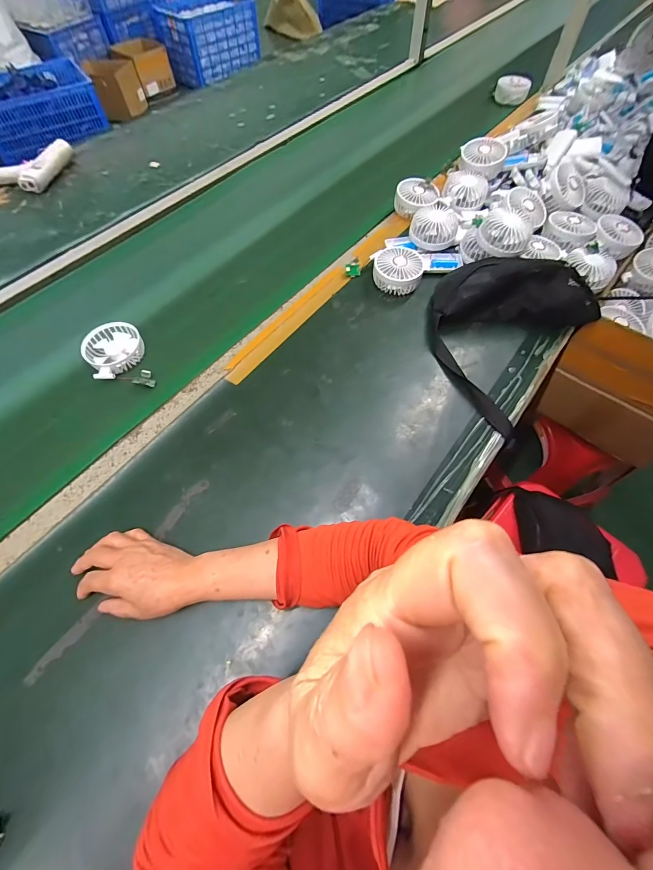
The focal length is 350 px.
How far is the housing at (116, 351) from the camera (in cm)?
58.2
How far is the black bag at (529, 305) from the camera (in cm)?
56.9
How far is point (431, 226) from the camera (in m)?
0.636
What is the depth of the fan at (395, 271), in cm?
63.8
